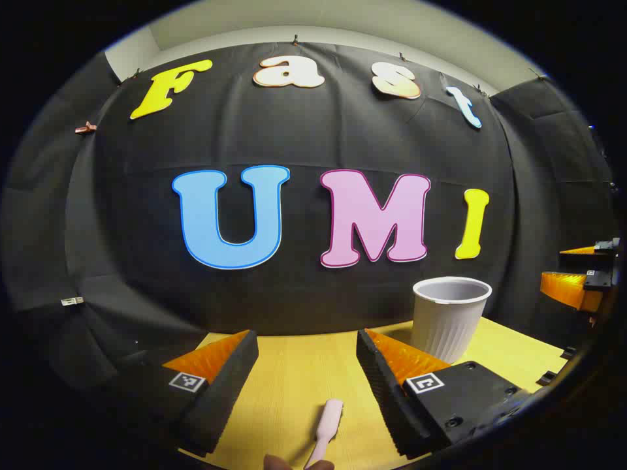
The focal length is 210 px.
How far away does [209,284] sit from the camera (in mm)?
498

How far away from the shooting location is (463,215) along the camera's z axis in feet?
1.94

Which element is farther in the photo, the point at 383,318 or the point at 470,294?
the point at 383,318

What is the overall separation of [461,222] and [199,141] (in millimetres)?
870

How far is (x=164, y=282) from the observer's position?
47.0 cm

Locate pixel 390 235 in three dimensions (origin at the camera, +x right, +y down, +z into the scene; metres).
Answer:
(0.216, 0.000, 0.561)

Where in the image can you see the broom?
(326, 421)

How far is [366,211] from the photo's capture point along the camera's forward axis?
21.38 inches

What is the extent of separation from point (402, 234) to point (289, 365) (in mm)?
517

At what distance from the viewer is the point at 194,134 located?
460 millimetres

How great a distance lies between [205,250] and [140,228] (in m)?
0.24

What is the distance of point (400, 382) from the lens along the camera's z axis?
6.8 centimetres

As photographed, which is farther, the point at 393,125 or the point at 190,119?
the point at 393,125

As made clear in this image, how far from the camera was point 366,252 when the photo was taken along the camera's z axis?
55.2 cm

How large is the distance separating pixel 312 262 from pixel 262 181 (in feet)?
0.87

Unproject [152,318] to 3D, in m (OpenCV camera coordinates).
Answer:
(-0.492, 0.291, 0.450)

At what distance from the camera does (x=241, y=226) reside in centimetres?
49.6
